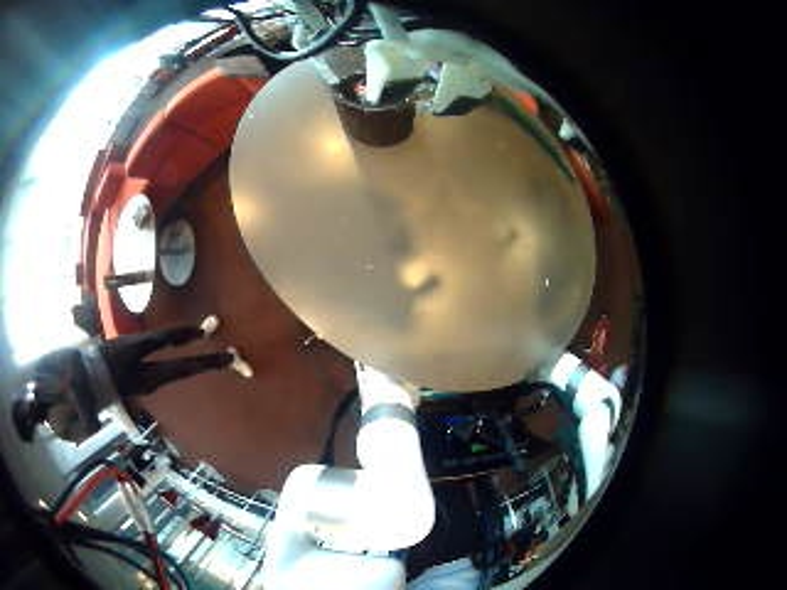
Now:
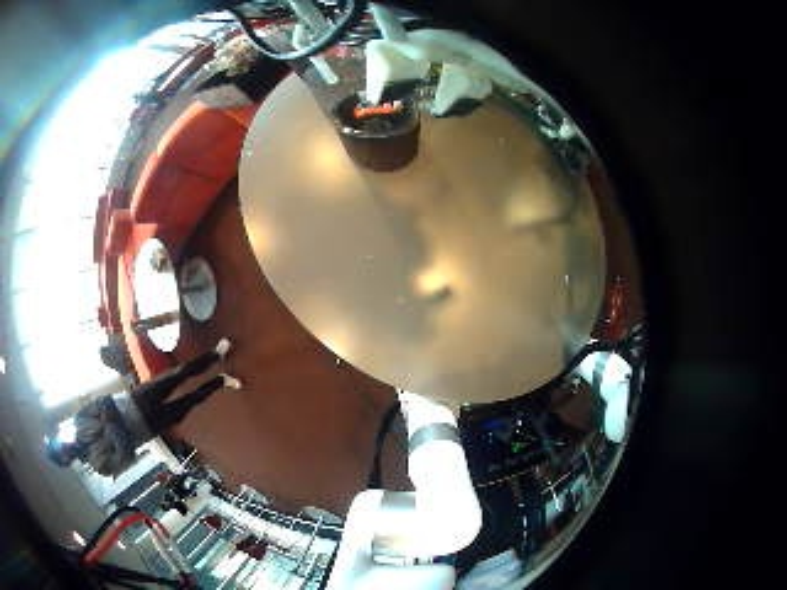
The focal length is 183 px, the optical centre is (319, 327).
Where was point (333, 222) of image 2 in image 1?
[315, 184]
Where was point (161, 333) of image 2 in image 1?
[132, 291]
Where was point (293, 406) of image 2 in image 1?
[258, 384]
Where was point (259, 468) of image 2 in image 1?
[220, 446]
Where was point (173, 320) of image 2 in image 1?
[146, 280]
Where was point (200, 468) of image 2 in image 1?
[160, 441]
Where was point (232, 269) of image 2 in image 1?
[214, 236]
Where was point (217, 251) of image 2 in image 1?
[203, 216]
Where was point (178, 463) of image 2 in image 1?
[138, 433]
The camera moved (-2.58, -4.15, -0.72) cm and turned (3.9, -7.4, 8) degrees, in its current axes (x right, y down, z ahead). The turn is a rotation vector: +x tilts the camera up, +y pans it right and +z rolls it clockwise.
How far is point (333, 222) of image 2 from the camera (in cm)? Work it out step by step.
In image 1: (315, 184)
Lens distortion: too large to triangulate
Depth ≈ 27.4 cm
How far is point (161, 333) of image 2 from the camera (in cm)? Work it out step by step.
In image 1: (132, 291)
Lens distortion: too large to triangulate
Depth ≈ 117.0 cm
